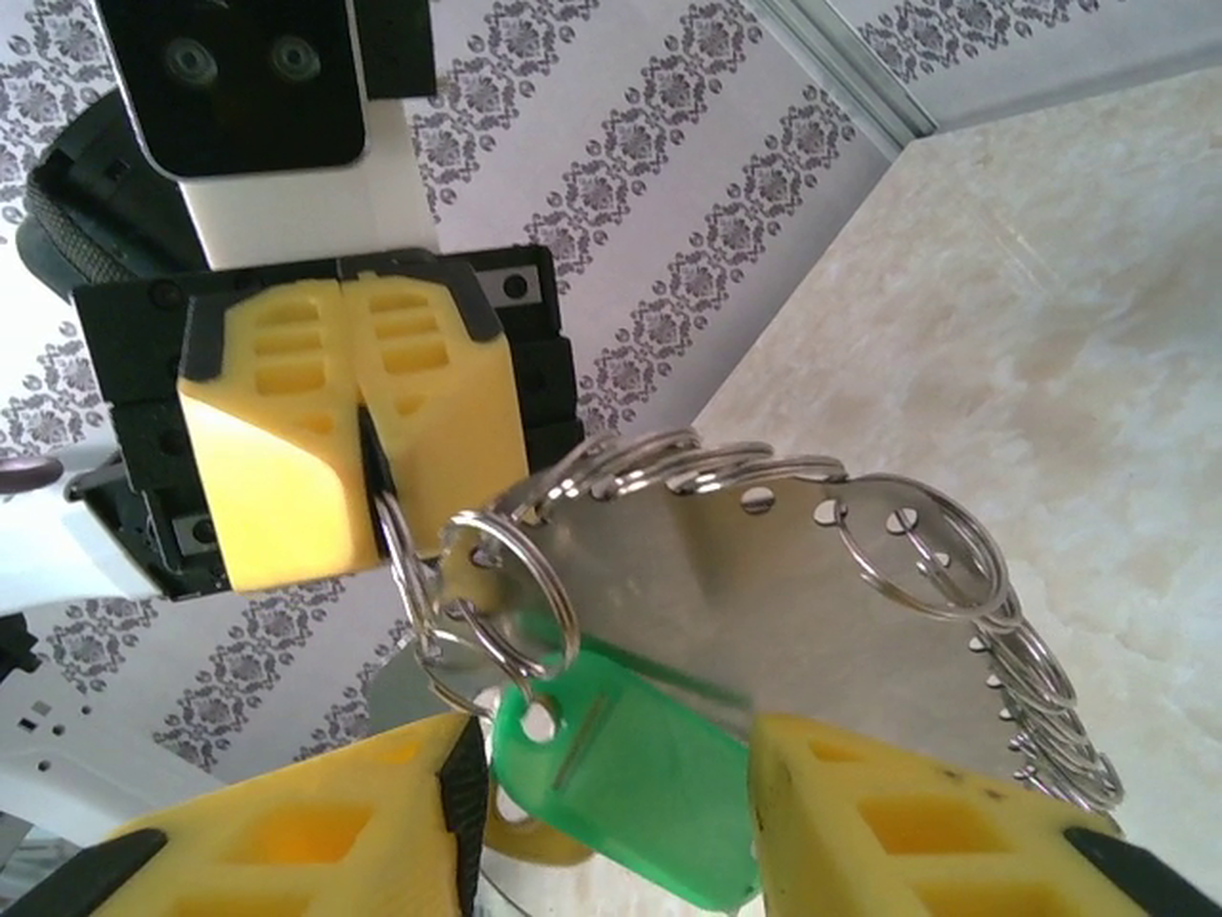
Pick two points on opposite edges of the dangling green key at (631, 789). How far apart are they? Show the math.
True size ~ 2.2 cm
Opposite edges: (598, 850), (678, 704)
Apparent size = sqrt((678 - 598)**2 + (850 - 704)**2) = 166 px
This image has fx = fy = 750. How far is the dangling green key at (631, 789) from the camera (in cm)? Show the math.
Distance = focal length * true size / apparent size = 750 * 2.2 / 166 = 9.9 cm
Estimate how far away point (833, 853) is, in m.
0.061
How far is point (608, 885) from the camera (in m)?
0.432
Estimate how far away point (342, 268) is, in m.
0.151
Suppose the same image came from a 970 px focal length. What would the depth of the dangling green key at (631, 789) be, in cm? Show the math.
Distance = focal length * true size / apparent size = 970 * 2.2 / 166 = 12.9 cm
